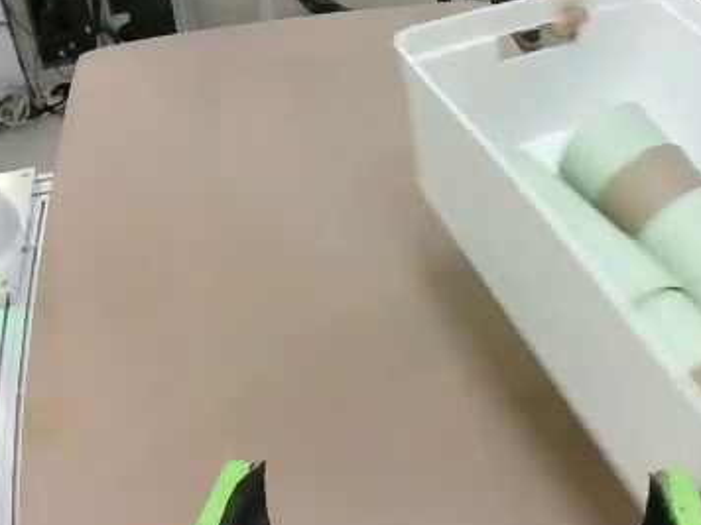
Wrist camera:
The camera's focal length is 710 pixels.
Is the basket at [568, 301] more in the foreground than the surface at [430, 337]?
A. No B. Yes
B
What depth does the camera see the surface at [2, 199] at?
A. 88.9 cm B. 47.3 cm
A
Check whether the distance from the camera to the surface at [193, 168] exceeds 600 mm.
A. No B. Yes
B
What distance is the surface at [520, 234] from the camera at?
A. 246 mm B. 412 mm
B
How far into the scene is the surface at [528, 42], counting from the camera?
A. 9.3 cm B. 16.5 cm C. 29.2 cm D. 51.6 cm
D
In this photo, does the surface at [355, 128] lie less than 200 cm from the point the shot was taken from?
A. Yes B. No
A
